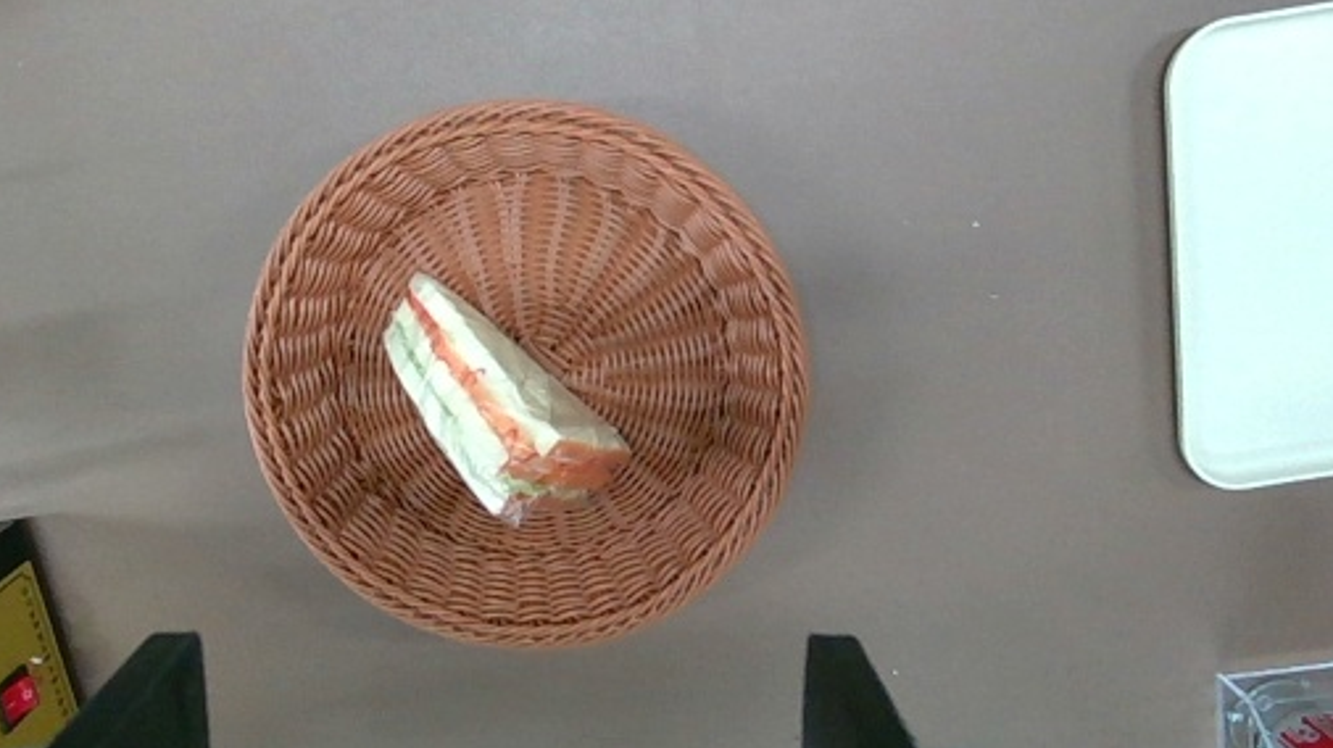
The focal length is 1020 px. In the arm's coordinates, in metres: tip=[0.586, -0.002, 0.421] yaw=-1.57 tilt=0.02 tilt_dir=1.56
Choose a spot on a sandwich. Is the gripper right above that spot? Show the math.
Sandwich: pixel (499, 396)
Where the gripper would land: (579, 297)
Gap right in the picture ≈ -0.035 m
Gap up in the picture ≈ -0.034 m
Picture right, in the arm's axes = (cos(yaw), sin(yaw)) = (cos(-1.57), sin(-1.57)) = (0.001, -1.000)
Picture up, in the arm's axes = (-sin(yaw), cos(yaw)) = (1.000, 0.001)
Move = gap right × picture right + gap up × picture up = -0.035 × (0.001, -1.000) + (-0.034) × (1.000, 0.001) = (-0.034, 0.035) m
New position = tip + move = (0.586, -0.002) + (-0.034, 0.035) = (0.552, 0.033) m
Distance to move = √((-0.034)² + 0.035²) = 0.049 m
Lined up (within 0.02 m)? 0.049 ≥ 0.02, so no
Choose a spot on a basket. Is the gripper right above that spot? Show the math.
Basket: pixel (530, 586)
Where the gripper would land: (579, 297)
Gap right in the picture ≈ -0.028 m
Gap up in the picture ≈ -0.161 m
Picture right, in the arm's axes = (cos(yaw), sin(yaw)) = (cos(-1.57), sin(-1.57)) = (0.001, -1.000)
Picture up, in the arm's axes = (-sin(yaw), cos(yaw)) = (1.000, 0.001)
Move = gap right × picture right + gap up × picture up = -0.028 × (0.001, -1.000) + (-0.161) × (1.000, 0.001) = (-0.161, 0.028) m
New position = tip + move = (0.586, -0.002) + (-0.161, 0.028) = (0.425, 0.026) m
Distance to move = √((-0.161)² + 0.028²) = 0.163 m
Lined up (within 0.02 m)? 0.163 ≥ 0.02, so no
